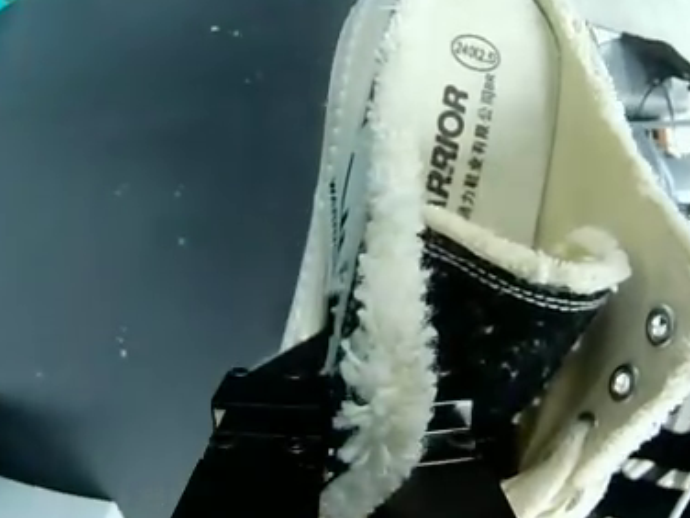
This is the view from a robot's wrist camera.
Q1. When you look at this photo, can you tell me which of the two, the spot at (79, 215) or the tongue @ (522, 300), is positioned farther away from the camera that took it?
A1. the spot at (79, 215)

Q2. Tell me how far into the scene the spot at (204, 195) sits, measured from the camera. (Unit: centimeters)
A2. 19.6 cm

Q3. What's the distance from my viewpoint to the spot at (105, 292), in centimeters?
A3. 19.0 cm

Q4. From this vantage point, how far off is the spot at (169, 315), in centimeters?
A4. 19.8 cm

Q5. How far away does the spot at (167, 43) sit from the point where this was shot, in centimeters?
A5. 18.2 cm

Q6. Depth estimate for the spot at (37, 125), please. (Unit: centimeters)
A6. 17.2 cm

